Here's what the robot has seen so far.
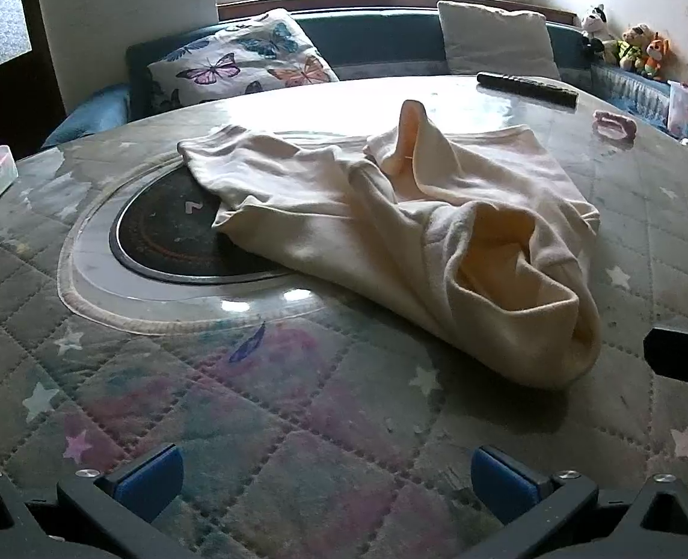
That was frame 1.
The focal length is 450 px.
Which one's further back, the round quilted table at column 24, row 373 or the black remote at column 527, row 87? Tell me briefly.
the black remote

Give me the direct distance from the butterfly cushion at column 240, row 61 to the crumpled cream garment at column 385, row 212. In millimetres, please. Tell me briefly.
Somewhere around 1543 mm.

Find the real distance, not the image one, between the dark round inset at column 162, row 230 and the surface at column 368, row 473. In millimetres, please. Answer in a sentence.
I'd say 251 mm.

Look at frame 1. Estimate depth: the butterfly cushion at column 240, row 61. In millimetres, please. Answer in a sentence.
It's roughly 1502 mm from the lens.

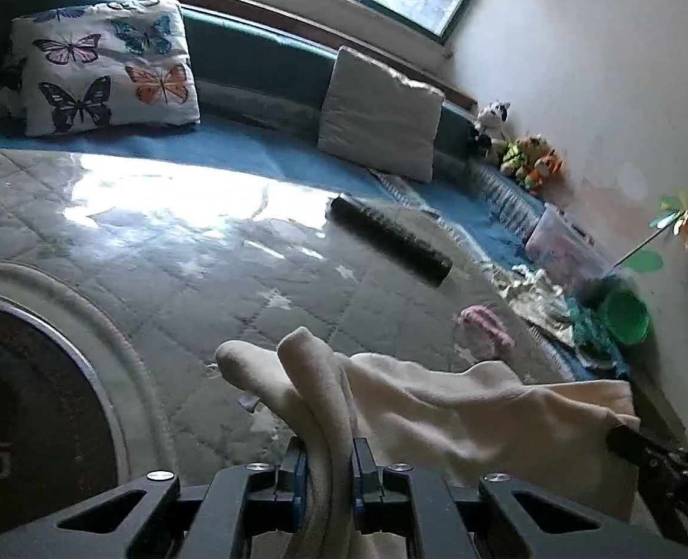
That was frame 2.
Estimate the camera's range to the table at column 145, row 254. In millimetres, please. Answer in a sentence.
That's 336 mm.

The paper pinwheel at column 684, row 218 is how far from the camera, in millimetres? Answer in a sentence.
It's about 1384 mm away.

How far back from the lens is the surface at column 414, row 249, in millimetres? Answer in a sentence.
I'd say 538 mm.

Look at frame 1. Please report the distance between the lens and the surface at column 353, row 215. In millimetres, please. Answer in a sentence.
The depth is 278 mm.

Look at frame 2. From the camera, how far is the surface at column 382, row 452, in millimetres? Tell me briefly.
176 mm or so.

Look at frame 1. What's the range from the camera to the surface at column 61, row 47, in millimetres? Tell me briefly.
Roughly 1536 mm from the viewpoint.

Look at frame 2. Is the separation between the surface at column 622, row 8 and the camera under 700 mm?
no

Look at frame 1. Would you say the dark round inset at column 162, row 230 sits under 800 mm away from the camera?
yes

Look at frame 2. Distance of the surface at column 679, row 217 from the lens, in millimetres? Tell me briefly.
1398 mm, roughly.

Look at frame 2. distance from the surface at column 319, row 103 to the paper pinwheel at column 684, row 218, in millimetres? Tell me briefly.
~1589 mm

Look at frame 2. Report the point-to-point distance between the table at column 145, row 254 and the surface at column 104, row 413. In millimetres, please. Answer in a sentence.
That's roughly 155 mm.

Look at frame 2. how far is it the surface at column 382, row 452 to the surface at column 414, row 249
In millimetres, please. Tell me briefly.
Around 384 mm, point to point.

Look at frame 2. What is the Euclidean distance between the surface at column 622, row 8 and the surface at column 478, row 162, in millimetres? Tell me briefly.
Approximately 1256 mm.

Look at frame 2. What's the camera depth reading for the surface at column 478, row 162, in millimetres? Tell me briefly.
Maybe 2261 mm.

